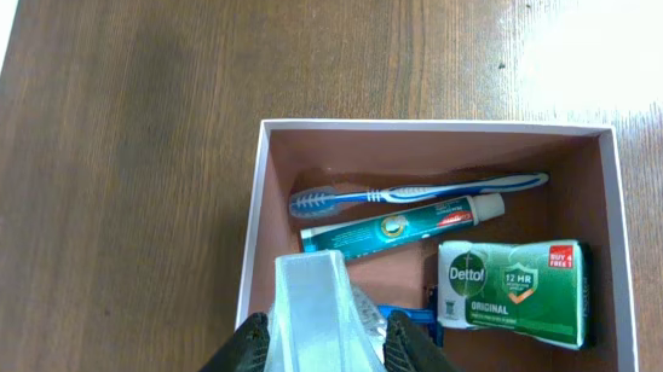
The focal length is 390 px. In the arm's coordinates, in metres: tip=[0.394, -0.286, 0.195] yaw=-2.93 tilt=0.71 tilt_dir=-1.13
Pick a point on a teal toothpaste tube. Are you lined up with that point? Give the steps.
Teal toothpaste tube: at (361, 238)
Spot straight below the gripper: (383, 300)
Offset right in the image ≈ -0.014 m
Offset up in the image ≈ 0.044 m
Image right, in the arm's axes = (cos(yaw), sin(yaw)) = (cos(-2.93), sin(-2.93)) = (-0.978, -0.210)
Image up, in the arm's axes = (-sin(yaw), cos(yaw)) = (0.210, -0.978)
Move = offset right · image right + offset up · image up = -0.014 · (-0.978, -0.210) + 0.044 · (0.210, -0.978) = (0.023, -0.040) m
Target = tip + move = (0.394, -0.286) + (0.023, -0.040) = (0.417, -0.326) m
Distance to move = √(0.023² + (-0.040)²) = 0.046 m
Lined up (within 0.02 m)? 0.046 ≥ 0.02, so no
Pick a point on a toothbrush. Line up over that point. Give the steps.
Toothbrush: at (315, 203)
Spot straight below the gripper: (383, 300)
Offset right in the image ≈ -0.048 m
Offset up in the image ≈ 0.071 m
Image right, in the arm's axes = (cos(yaw), sin(yaw)) = (cos(-2.93), sin(-2.93)) = (-0.978, -0.210)
Image up, in the arm's axes = (-sin(yaw), cos(yaw)) = (0.210, -0.978)
Move = offset right · image right + offset up · image up = -0.048 · (-0.978, -0.210) + 0.071 · (0.210, -0.978) = (0.062, -0.059) m
Target = tip + move = (0.394, -0.286) + (0.062, -0.059) = (0.456, -0.345) m
Distance to move = √(0.062² + (-0.059)²) = 0.086 m
Lined up before the move (within 0.02 m)? 0.086 ≥ 0.02, so no
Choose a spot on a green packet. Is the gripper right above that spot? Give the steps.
Green packet: at (512, 286)
Spot straight below the gripper: (383, 300)
Offset right in the image ≈ 0.079 m
Offset up in the image ≈ 0.010 m
Image right, in the arm's axes = (cos(yaw), sin(yaw)) = (cos(-2.93), sin(-2.93)) = (-0.978, -0.210)
Image up, in the arm's axes = (-sin(yaw), cos(yaw)) = (0.210, -0.978)
Move = offset right · image right + offset up · image up = 0.079 · (-0.978, -0.210) + 0.010 · (0.210, -0.978) = (-0.075, -0.026) m
Target = tip + move = (0.394, -0.286) + (-0.075, -0.026) = (0.319, -0.312) m
Distance to move = √((-0.075)² + (-0.026)²) = 0.079 m
Lined up (within 0.02 m)? 0.079 ≥ 0.02, so no
